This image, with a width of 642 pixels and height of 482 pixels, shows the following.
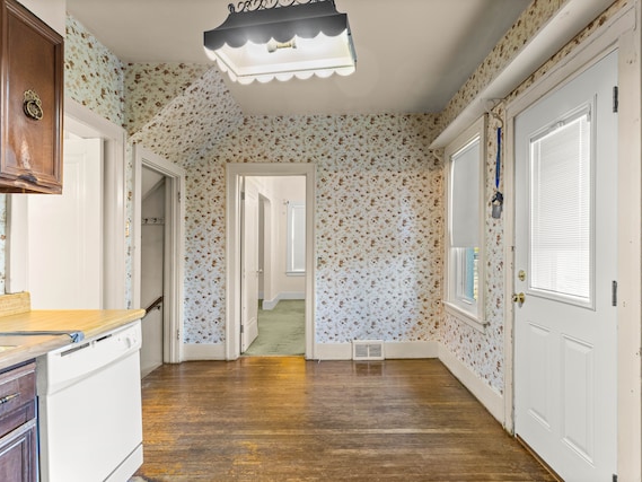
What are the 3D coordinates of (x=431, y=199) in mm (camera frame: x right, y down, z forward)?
(1180, -445, 3825)

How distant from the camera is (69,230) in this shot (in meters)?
2.61

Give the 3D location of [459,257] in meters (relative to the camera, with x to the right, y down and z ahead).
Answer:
(1.35, 0.16, 3.47)

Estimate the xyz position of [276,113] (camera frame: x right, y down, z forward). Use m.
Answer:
(-0.46, -1.33, 3.79)

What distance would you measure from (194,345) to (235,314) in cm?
54

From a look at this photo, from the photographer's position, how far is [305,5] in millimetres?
1260

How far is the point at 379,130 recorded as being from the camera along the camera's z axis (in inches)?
151

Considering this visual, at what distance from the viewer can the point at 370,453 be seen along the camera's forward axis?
213cm

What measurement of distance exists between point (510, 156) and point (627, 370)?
1.42 m

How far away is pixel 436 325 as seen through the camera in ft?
12.6

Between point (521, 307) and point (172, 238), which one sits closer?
point (521, 307)

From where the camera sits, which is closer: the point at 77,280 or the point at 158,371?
the point at 77,280

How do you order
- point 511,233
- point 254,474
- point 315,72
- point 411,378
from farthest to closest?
point 411,378 → point 511,233 → point 254,474 → point 315,72

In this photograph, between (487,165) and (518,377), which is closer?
(518,377)

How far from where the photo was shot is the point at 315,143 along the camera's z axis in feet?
12.6

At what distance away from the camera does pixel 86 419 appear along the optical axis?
4.94ft

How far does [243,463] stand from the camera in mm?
2055

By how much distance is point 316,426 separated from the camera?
2.45 m

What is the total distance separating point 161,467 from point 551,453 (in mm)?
2134

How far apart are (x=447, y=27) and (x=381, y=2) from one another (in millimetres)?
506

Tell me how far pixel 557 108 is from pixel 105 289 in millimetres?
3112

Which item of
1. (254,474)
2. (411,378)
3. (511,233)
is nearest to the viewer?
(254,474)

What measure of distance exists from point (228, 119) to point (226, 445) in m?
2.86
